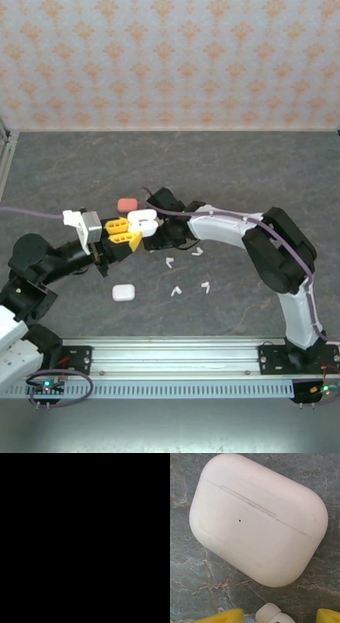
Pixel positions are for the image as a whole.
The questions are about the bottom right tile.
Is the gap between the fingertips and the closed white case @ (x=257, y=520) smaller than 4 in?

yes

